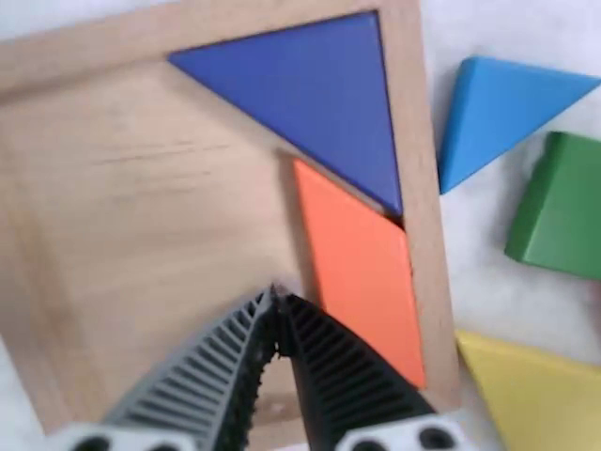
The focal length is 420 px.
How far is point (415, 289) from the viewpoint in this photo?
0.115 meters

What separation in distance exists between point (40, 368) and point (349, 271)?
91 mm

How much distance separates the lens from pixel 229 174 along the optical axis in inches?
4.35

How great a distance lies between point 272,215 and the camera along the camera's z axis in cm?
11.4

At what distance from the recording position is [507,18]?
107 millimetres

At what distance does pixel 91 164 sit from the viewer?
0.353ft

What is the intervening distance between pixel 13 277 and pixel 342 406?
92 mm

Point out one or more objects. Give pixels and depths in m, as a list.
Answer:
- square wooden tray (142, 208): 0.112 m
- dark blue triangle (319, 89): 0.099 m

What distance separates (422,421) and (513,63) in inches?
3.31

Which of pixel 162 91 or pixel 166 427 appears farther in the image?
pixel 162 91

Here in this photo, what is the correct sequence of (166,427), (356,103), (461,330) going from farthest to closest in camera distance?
(461,330)
(356,103)
(166,427)

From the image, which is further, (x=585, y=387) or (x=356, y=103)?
(x=585, y=387)

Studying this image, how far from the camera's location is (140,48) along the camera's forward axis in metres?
0.095

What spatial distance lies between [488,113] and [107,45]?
90mm

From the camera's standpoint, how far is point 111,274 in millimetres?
116

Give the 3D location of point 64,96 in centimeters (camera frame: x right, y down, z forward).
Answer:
(-5.6, -3.1, 10.1)

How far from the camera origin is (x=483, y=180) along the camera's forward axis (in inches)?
4.62

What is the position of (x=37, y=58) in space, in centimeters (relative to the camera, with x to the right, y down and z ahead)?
(-5.9, -3.7, 9.5)
